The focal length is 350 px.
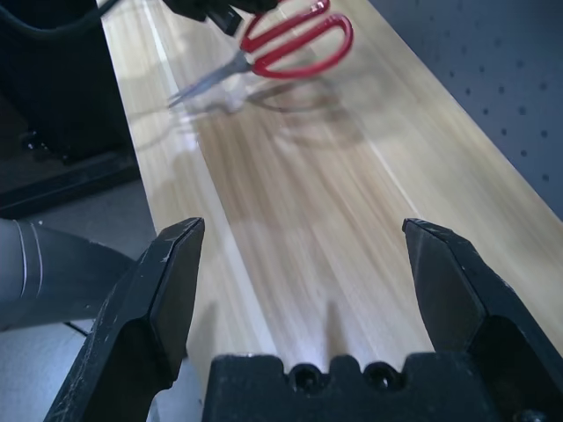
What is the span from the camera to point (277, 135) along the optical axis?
0.307m

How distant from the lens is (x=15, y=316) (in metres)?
0.305

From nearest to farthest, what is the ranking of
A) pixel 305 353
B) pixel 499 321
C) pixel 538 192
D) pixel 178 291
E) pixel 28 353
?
1. pixel 499 321
2. pixel 178 291
3. pixel 305 353
4. pixel 538 192
5. pixel 28 353

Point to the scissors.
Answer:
(296,40)

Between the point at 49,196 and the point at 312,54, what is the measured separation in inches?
33.16

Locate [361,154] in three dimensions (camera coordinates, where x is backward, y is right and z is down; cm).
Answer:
(-29.7, 7.2, -4.8)

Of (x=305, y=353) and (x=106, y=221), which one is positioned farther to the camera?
(x=106, y=221)

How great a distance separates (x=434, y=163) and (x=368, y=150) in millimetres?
55

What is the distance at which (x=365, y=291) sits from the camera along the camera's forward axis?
23.8 cm

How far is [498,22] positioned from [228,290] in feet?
0.920

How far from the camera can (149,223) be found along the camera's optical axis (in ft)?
3.019

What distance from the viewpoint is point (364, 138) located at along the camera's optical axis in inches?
12.03

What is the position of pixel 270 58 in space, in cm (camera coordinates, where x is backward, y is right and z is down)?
(-29.3, -0.6, -12.8)

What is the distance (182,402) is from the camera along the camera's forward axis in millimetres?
716

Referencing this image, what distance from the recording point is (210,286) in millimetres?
241

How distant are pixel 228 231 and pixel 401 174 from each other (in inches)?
5.83

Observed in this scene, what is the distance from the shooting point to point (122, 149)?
1.027 metres
